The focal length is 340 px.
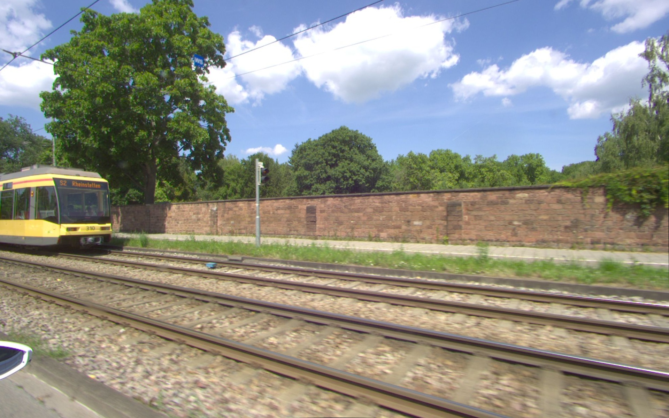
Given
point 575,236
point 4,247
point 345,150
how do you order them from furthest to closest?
1. point 345,150
2. point 4,247
3. point 575,236

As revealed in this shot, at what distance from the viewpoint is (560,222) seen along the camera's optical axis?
38.1ft

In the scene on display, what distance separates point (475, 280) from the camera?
7442mm

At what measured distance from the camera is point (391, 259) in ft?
29.5

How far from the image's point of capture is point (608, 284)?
253 inches

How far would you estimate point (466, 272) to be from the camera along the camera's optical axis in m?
7.82

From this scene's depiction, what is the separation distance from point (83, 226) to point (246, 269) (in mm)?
7953

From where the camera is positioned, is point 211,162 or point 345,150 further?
point 345,150

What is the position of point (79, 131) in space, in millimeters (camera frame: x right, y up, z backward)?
(-15675, 4934, -20977)

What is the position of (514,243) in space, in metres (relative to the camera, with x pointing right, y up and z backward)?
(6.48, -0.98, -12.31)

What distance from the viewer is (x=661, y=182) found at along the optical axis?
10060 mm

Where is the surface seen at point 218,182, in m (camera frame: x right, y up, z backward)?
(-10.22, 2.75, -30.03)

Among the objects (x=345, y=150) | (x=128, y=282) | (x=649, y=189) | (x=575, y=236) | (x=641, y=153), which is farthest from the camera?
(x=345, y=150)

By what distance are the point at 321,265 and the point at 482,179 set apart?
6245cm

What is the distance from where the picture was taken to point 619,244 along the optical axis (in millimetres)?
10774

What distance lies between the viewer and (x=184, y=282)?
8.09 meters

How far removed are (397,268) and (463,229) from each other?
19.3 ft

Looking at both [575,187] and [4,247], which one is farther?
[4,247]

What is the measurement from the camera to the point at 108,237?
14.2 m

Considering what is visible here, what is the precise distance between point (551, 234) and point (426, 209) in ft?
14.4

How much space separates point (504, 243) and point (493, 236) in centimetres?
42

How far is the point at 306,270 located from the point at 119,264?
657cm
